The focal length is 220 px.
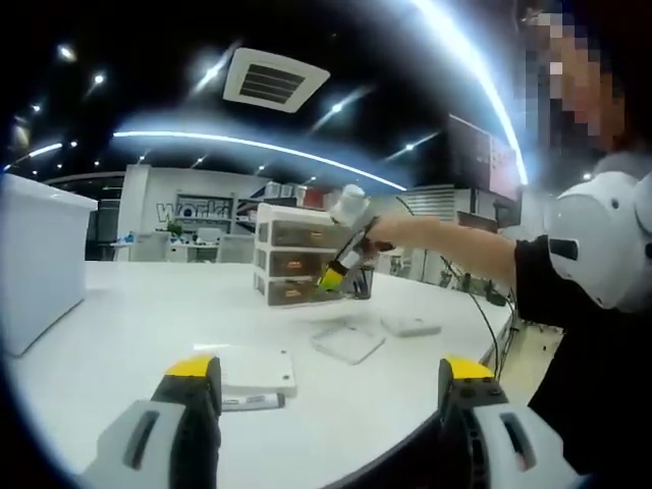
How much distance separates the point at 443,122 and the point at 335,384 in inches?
131.29

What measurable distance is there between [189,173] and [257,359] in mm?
5712

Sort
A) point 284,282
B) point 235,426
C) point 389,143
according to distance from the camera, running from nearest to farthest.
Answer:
point 235,426 < point 284,282 < point 389,143

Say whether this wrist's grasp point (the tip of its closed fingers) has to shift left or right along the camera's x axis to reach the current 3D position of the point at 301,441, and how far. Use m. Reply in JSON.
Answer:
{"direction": "left", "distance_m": 0.023}

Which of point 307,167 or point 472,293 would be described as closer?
point 472,293

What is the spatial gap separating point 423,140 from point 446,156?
721mm

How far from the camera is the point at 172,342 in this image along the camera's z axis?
0.250 meters

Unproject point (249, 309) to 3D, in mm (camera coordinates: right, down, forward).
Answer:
(-188, 117, 466)

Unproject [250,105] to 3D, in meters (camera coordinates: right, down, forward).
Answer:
(-1.119, -2.153, 2.290)

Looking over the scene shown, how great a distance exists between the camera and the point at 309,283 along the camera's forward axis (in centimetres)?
53.6

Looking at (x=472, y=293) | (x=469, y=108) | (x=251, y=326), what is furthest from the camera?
(x=469, y=108)

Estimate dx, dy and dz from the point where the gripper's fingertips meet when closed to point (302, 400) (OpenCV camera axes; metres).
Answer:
(-0.028, 0.104, 0.072)

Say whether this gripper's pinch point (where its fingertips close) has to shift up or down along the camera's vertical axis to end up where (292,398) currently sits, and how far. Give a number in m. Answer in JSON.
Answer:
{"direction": "down", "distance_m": 0.103}

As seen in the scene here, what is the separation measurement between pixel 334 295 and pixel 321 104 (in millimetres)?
2784

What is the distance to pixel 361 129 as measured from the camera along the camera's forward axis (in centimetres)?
293.1

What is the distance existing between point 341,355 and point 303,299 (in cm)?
25.1

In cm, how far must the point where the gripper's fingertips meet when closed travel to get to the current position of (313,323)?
32.2

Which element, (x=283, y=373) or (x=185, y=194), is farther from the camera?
(x=185, y=194)

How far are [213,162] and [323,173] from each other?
9.157ft

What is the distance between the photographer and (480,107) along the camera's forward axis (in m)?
1.640

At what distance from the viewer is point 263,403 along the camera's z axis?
174 millimetres

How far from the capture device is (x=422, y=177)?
4471 mm

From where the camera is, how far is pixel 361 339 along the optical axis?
35.2 centimetres

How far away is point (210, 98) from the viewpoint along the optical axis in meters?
1.940

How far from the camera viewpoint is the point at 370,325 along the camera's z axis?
441 mm

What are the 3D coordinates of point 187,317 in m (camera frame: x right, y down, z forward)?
(-0.288, 0.119, 0.356)
